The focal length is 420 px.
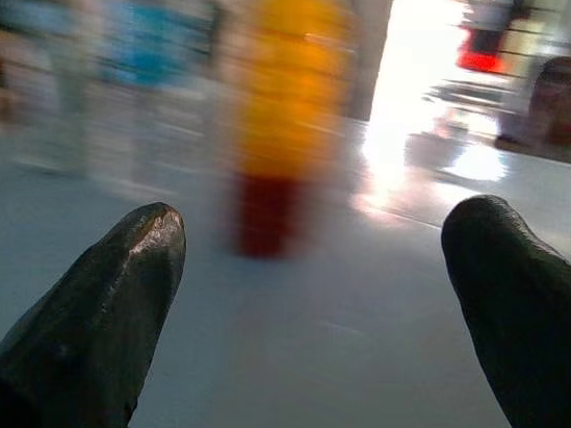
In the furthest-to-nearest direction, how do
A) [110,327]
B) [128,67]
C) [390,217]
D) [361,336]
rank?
1. [390,217]
2. [128,67]
3. [361,336]
4. [110,327]

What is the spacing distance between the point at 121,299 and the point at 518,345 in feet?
0.221

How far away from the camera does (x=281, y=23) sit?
21.7 cm

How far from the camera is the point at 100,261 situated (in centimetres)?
7.0

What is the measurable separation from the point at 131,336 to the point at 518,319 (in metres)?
0.066

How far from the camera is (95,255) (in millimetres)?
71

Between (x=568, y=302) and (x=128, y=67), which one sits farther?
(x=128, y=67)

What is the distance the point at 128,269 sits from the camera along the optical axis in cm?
7.2

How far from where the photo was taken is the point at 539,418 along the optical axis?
7.0 centimetres

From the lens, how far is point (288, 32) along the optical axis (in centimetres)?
21.9

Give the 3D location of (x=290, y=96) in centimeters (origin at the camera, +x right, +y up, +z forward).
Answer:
(0.3, 6.6, 23.3)

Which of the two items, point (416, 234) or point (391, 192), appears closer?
point (416, 234)

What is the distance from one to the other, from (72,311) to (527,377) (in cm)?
7.4

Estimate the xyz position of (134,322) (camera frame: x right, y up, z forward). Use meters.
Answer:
(-0.026, -0.019, 0.072)

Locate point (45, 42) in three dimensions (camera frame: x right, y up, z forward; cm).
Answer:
(-18.5, 13.2, 31.6)

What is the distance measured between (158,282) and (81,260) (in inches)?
0.66

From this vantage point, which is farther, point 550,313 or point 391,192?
point 391,192

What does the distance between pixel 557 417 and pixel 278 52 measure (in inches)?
7.89

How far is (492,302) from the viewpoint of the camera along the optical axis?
79mm

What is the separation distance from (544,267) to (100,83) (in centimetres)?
32.4

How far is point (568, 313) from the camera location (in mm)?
65

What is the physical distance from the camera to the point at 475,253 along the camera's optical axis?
8.8 centimetres

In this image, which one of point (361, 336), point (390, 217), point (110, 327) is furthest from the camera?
point (390, 217)
